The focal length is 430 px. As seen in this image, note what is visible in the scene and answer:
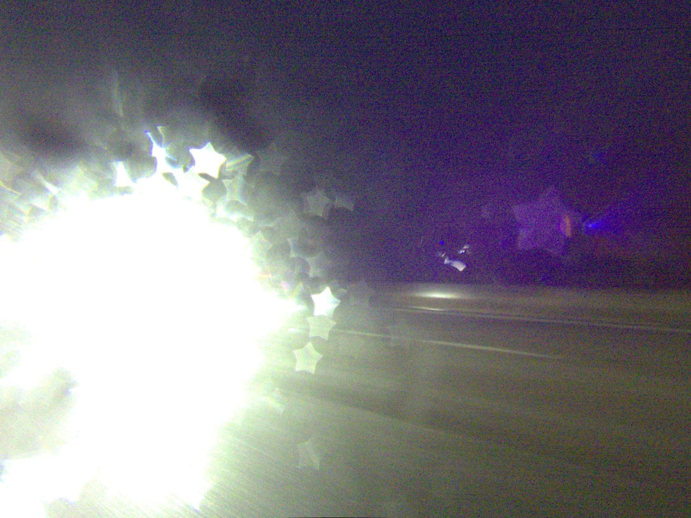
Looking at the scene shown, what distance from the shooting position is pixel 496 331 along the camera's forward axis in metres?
8.67

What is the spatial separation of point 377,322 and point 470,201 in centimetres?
3500

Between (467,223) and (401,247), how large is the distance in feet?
24.4

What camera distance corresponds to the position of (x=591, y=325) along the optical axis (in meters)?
9.46

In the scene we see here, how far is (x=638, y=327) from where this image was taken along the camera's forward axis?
28.8ft

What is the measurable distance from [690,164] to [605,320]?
87.1 feet

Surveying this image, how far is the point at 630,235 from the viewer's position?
106 ft

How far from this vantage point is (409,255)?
4586cm

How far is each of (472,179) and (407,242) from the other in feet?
31.0

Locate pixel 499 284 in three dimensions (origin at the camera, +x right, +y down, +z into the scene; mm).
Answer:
(4259, 693, 12005)

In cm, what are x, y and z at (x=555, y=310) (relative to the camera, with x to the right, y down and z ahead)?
(530, 125, 1096)

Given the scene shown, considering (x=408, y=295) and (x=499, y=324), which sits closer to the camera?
(x=499, y=324)

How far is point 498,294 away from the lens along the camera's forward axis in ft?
39.2

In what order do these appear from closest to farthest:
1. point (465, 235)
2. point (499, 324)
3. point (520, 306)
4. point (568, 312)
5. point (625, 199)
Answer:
point (499, 324) → point (568, 312) → point (520, 306) → point (625, 199) → point (465, 235)

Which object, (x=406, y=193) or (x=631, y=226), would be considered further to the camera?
(x=406, y=193)

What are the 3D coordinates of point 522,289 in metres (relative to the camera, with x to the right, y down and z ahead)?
(4.76, 0.80, 11.65)

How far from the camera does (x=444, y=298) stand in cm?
1287

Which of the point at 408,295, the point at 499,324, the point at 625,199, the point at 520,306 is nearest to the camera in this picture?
the point at 499,324

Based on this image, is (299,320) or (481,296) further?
(481,296)

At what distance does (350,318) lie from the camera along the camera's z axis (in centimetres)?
1097

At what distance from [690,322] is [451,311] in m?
5.30

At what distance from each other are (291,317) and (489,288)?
557cm

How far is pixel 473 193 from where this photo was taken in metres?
41.9
